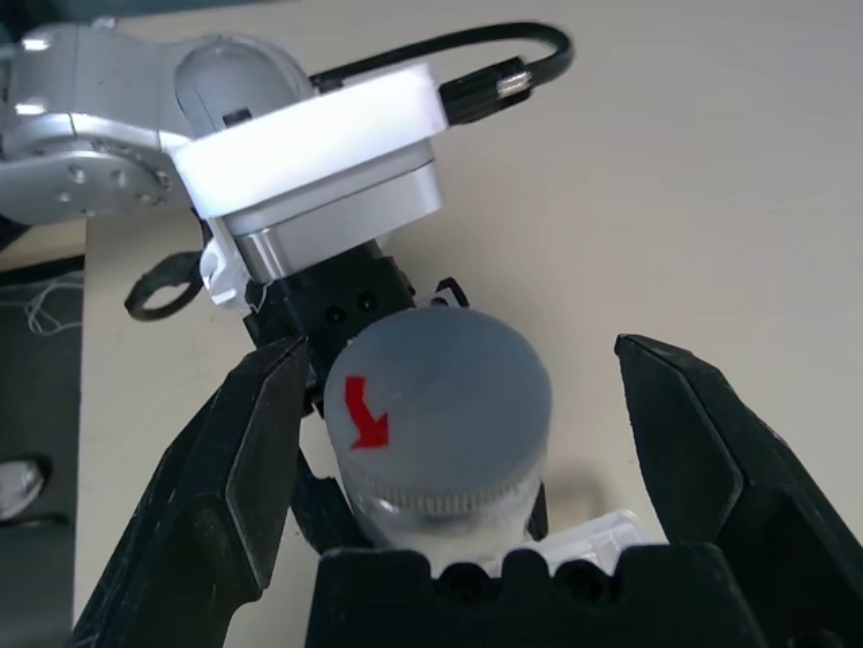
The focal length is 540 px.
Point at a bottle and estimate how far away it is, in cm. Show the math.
Pixel: (438, 413)
Edges: (328, 431), (549, 431)
Span in pixels = 549 - 328 = 221 px
Real span ≈ 4.3 cm
Depth = focal length * real span / span in pixels = 540 * 4.3 / 221 = 10.5 cm
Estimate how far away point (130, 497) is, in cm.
27.8
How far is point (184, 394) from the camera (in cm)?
31.4
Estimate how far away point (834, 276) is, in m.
0.37
